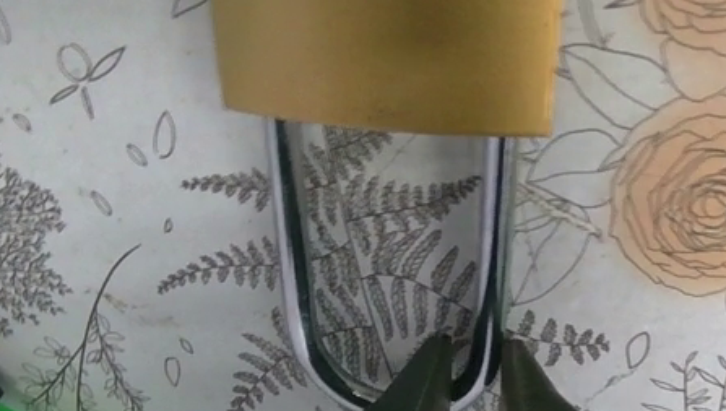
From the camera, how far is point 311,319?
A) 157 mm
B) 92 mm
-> A
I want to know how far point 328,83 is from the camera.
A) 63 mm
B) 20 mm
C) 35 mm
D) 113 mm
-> D
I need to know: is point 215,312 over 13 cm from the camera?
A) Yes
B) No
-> A
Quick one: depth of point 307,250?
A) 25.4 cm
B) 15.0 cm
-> B
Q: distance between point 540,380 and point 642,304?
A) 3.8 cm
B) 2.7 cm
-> A
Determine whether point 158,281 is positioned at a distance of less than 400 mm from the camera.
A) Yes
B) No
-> A
